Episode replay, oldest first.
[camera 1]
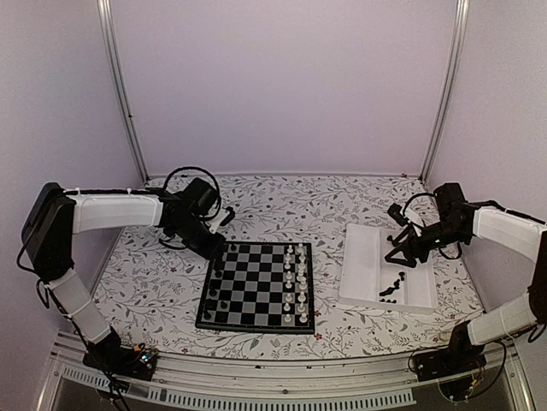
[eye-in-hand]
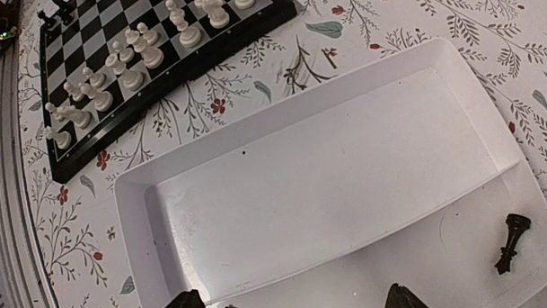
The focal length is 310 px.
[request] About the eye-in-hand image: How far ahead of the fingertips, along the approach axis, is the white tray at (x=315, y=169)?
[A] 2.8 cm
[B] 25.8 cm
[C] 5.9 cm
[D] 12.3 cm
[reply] D
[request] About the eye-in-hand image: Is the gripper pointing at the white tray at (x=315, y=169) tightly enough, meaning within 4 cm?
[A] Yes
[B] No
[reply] A
